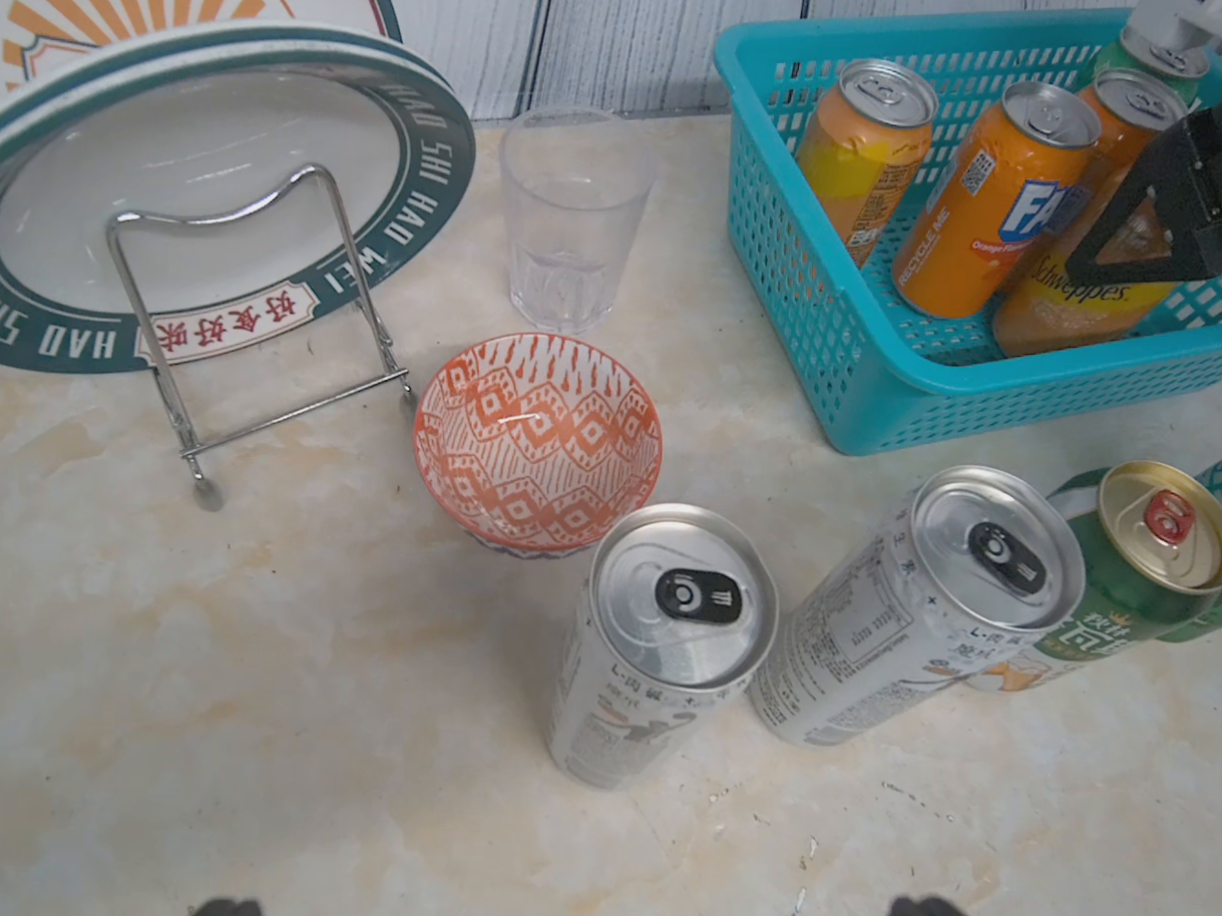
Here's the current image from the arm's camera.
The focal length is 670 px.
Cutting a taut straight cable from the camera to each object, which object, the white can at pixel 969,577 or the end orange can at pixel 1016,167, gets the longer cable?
the end orange can
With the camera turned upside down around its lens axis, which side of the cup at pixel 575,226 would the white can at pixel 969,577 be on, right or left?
left
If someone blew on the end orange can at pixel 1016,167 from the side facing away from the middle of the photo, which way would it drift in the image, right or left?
left
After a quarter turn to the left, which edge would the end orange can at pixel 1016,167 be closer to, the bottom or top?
top
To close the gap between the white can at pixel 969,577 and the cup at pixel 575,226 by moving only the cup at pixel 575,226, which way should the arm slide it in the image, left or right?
right
